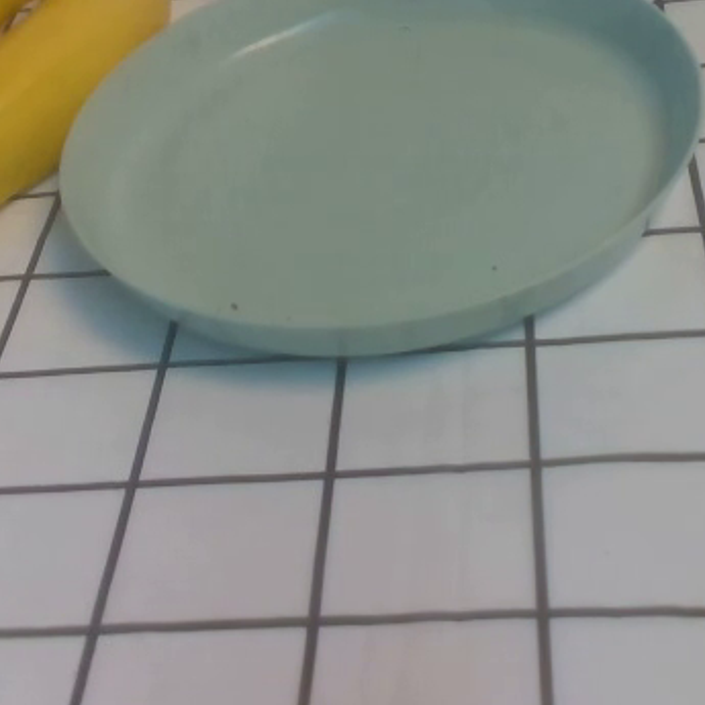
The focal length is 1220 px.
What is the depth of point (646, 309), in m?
0.317
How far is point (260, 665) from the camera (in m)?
0.255
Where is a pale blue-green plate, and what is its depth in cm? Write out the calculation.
Position in the image: (381, 154)
Opposite edges: (66, 207), (699, 101)
Size in the image = sqrt((699 - 66)^2 + (207 - 101)^2) = 642 px
Real size: about 18.3 cm
Depth = focal length * real size / size in the image = 1220 * 18.3 / 642 = 34.8 cm
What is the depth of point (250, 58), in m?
0.420
